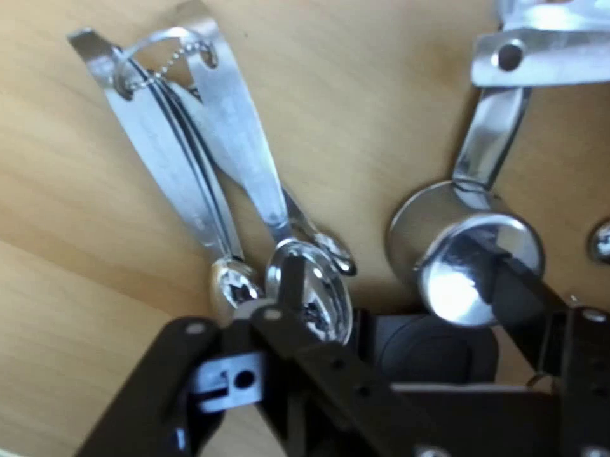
**Question:** Depth of point (232,370) from the viewer? Measure in centimeters. Just the number.
**Answer:** 11.4

**Question:** Say the depth of the metal measuring cup located at (433,235). Measure in centimeters. Just the number.
**Answer:** 16.8

**Question:** how far apart point (253,358) and the metal measuring cup located at (433,235)
Measure in centimeters. Just the number.
**Answer:** 8.5

**Question:** is the drawer located at (30,223) further away than 10 cm from cam
**Answer:** Yes.

**Question:** How far is point (69,214) located from the drawer located at (30,223)? Measure in centimeters. Just the number.
**Answer:** 1.5

**Question:** Determine whether point (253,358) is positioned farther from the camera than point (69,214).
**Answer:** No.

**Question:** Can you tell how far point (474,266) is from the camera? Measure in centimeters. Just the number.
**Answer:** 16.6

**Question:** What is the distance between the camera and point (438,58)? Measure in centimeters. Just the number.
**Answer:** 17.1

